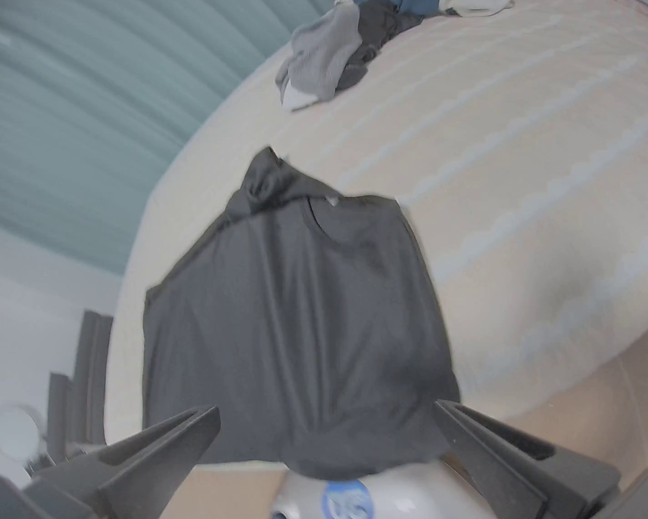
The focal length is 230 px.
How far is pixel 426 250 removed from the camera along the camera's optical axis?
0.180 metres

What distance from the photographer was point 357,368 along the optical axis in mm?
164

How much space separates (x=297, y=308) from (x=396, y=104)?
281 mm

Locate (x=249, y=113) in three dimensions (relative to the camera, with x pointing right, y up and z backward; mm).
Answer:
(-210, 428, -617)

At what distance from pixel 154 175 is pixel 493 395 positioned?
2073 mm

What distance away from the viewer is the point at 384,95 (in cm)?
29.6

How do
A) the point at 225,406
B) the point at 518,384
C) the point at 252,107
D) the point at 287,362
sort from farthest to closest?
the point at 252,107, the point at 225,406, the point at 287,362, the point at 518,384

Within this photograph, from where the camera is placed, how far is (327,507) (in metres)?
0.250

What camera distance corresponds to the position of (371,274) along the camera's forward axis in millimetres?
193

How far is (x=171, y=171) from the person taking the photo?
110.4 cm

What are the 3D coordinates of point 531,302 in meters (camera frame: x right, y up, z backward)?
(0.136, -0.024, -0.121)

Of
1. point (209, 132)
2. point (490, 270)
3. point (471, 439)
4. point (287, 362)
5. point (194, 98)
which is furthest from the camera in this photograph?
point (194, 98)

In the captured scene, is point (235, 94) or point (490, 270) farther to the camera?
point (235, 94)

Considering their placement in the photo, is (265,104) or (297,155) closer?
(297,155)

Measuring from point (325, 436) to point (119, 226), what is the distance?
7.849 feet

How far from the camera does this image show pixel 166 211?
2.502 ft

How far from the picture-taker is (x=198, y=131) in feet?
3.629

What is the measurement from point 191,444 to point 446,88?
15.04 inches

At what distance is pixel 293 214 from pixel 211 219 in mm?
246

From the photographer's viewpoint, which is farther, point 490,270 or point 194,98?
point 194,98

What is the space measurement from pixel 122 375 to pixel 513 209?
94.3cm

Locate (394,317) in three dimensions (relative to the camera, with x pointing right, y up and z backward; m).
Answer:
(0.052, -0.042, -0.165)

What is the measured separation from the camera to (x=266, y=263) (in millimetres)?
270
